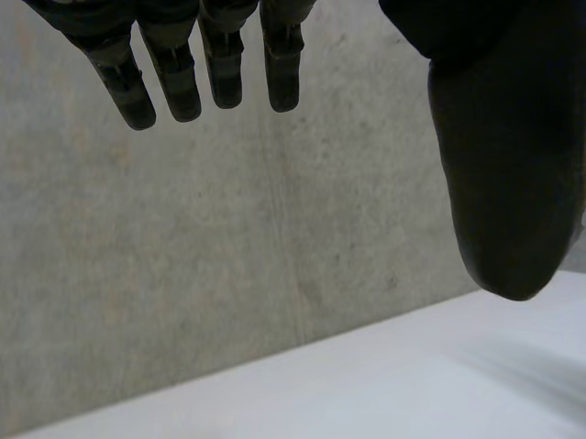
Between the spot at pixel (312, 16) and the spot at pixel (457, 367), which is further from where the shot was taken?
The spot at pixel (312, 16)
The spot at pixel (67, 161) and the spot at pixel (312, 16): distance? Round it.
50 centimeters
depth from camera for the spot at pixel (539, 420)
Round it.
42 centimeters
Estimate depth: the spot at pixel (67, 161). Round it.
56 centimeters
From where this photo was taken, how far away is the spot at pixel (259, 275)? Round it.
66 centimeters
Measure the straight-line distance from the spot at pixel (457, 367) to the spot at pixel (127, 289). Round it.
54 centimeters
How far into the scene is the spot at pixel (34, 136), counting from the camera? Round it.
55 centimeters
